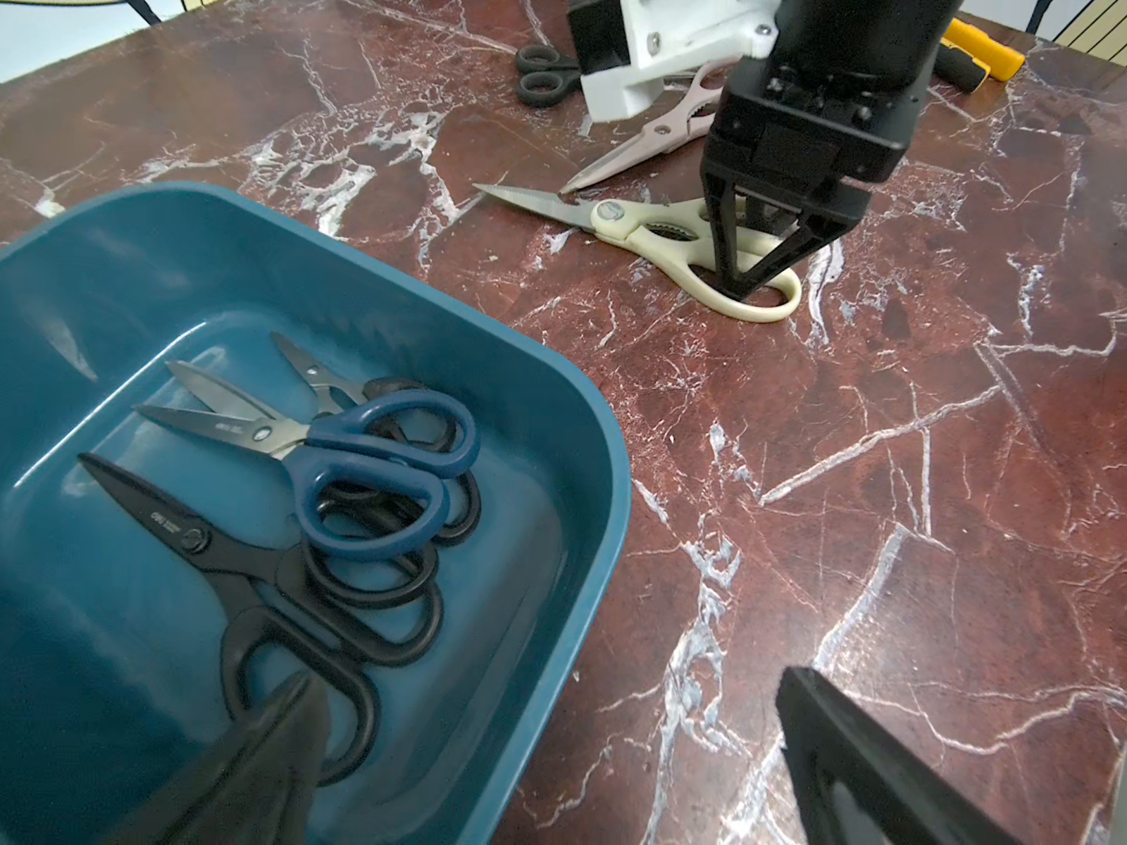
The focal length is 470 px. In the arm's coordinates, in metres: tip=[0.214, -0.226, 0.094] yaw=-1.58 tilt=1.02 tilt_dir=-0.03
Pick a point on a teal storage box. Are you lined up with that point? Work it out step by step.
Teal storage box: at (606, 452)
Where the gripper would land if lowered straight down: (549, 692)
Error right in the image: about 0.017 m
Error up in the image: about 0.060 m
Image right, in the arm's axes = (cos(yaw), sin(yaw)) = (cos(-1.58), sin(-1.58)) = (-0.009, -1.000)
Image up, in the arm's axes = (-sin(yaw), cos(yaw)) = (1.000, -0.009)
Move = error right * image right + error up * image up = 0.017 * (-0.009, -1.000) + 0.060 * (1.000, -0.009) = (0.060, -0.018) m
New position = tip + move = (0.214, -0.226) + (0.060, -0.018) = (0.274, -0.244) m
Length of the move = sqrt(0.060^2 + (-0.018)^2) = 0.063 m
Lined up (within 0.02 m)? 0.063 >= 0.02, so no
